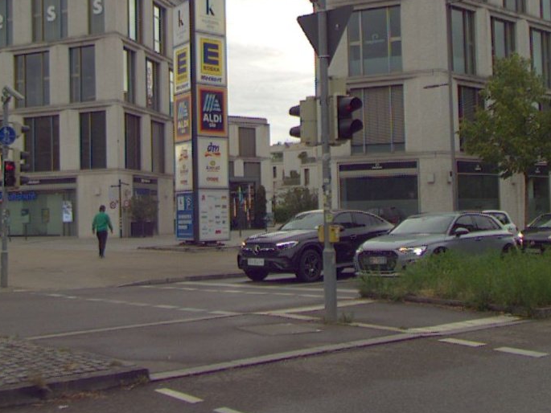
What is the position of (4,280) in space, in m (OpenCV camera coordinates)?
(-5.70, 1.51, 16.17)

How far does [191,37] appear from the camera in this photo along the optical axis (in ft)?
97.7

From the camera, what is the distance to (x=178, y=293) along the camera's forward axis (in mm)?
12943

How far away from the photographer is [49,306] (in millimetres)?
10916

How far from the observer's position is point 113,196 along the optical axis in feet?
151

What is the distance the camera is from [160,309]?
10.5 metres

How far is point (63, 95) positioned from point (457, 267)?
39296 millimetres

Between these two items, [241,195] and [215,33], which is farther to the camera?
[241,195]

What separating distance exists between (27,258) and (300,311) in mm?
13831

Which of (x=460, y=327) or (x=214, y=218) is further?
(x=214, y=218)

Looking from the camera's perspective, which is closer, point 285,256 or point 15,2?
point 285,256

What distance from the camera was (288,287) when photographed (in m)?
13.6

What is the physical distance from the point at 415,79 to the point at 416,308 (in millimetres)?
31229

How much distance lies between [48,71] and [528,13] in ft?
94.4

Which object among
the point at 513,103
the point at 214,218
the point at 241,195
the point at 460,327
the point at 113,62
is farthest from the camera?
the point at 241,195

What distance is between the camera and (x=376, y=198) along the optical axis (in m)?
39.4

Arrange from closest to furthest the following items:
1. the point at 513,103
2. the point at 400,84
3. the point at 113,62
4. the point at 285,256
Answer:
the point at 285,256 < the point at 513,103 < the point at 400,84 < the point at 113,62

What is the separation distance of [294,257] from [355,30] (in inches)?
1030

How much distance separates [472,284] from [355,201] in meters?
29.9

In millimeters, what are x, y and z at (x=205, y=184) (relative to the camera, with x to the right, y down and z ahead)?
(-2752, -810, 30295)

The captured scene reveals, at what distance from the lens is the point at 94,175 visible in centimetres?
4662

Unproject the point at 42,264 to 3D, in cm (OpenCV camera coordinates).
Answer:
(-586, 142, 1945)

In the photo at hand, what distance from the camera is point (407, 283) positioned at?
497 inches
